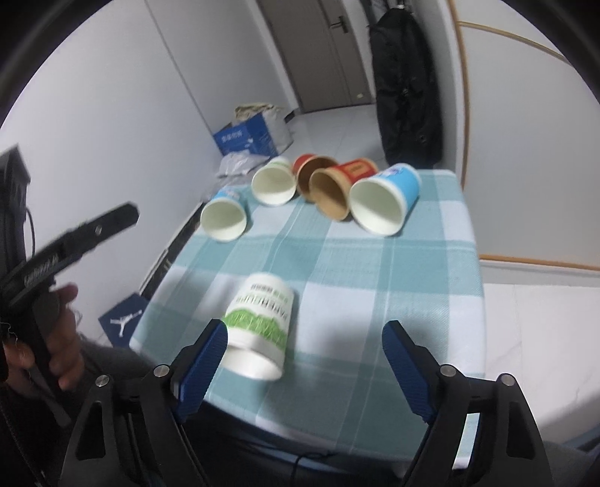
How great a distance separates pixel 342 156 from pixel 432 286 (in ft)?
4.257

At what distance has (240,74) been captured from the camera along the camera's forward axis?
1430mm

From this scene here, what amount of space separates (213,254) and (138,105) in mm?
1178

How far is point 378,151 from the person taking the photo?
125.1cm

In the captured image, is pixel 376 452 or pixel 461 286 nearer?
pixel 376 452

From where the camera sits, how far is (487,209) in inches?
15.30

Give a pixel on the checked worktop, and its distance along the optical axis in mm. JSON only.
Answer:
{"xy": [375, 262], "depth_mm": 241}

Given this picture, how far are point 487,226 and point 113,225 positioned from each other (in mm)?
645

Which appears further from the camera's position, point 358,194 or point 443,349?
point 358,194

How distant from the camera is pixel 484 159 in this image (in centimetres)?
30.9

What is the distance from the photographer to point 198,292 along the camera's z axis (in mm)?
294

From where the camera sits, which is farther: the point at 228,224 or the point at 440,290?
the point at 228,224

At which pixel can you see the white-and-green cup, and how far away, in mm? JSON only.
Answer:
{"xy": [258, 326], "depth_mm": 167}

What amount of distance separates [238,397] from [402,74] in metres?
0.603

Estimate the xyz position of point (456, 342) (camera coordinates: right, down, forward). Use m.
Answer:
(0.128, 0.070, 0.158)

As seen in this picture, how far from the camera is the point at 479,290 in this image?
7.01 inches

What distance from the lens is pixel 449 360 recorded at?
15.1 cm

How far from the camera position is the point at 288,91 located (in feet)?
6.872

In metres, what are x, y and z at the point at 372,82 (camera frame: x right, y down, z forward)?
(0.687, -1.837, 1.802)
